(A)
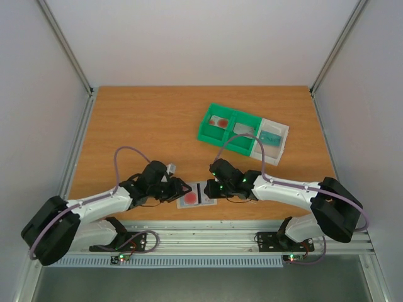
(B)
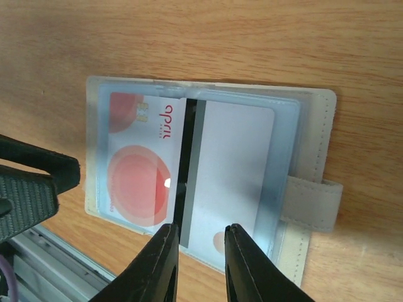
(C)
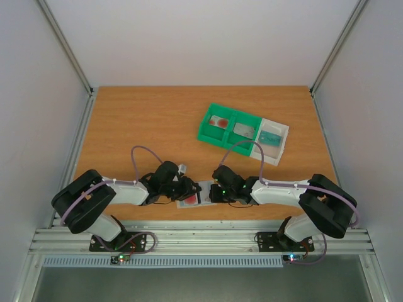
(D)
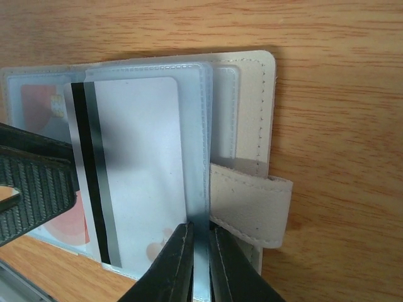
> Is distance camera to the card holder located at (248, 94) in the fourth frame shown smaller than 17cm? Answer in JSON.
{"value": true}
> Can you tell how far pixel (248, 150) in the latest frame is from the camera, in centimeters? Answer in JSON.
{"value_cm": 8.1}
